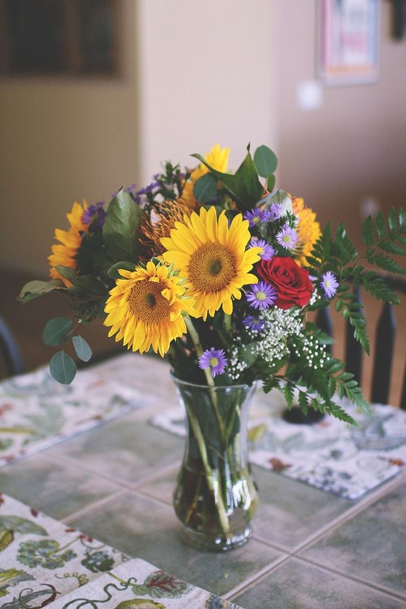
Camera-to-sunflower at pixel (x=212, y=257) range (metres)? 1.33
Between the spot at (x=131, y=449) and the spot at (x=159, y=269), which is nearer the lens? spot at (x=159, y=269)
What distance is there between the sunflower at pixel (x=212, y=257) and the glass vase at pixel (x=215, y=468) (metres)? 0.29
Guess how far the glass vase at pixel (x=215, y=468) is from the lens. Give it in metres. 1.46
Report the depth difference of the spot at (x=71, y=404) with respect to the spot at (x=161, y=326). Give it in metres. 0.60
Estimate the real-world distance between the spot at (x=131, y=449) and the spot at (x=159, y=269). Give it in metres. 0.55
